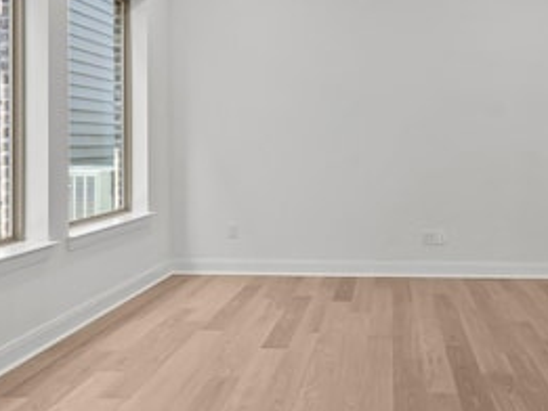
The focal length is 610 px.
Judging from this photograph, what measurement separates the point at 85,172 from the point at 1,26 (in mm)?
1230

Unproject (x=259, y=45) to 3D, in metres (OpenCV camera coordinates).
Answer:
(-0.11, -1.36, 5.14)

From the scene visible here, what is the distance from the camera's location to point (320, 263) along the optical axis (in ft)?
17.2

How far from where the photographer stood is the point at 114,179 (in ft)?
16.2

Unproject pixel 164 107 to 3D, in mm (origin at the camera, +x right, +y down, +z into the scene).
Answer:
(-875, -833, 5280)

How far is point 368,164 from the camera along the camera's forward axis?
5.07m

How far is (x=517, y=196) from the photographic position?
482cm

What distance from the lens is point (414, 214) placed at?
16.5 ft

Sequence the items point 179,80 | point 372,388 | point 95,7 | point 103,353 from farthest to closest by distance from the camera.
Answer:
point 179,80 > point 95,7 > point 103,353 > point 372,388

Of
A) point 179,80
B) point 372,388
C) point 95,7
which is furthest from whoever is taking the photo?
point 179,80

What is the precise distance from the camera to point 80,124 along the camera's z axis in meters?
4.34

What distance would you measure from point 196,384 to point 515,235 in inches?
117

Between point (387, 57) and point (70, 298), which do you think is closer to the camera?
point (70, 298)

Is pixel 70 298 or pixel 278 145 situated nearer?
pixel 70 298

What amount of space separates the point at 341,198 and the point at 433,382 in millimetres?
2426

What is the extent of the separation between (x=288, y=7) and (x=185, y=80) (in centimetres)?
107

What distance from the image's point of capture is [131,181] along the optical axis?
5.06 m

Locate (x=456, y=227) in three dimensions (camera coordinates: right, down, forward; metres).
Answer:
(1.52, 0.19, 4.96)

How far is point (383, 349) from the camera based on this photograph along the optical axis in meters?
3.38

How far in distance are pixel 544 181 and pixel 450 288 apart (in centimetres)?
120

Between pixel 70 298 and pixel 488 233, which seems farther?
pixel 488 233

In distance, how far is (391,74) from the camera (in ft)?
16.2

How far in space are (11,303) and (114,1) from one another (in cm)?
240
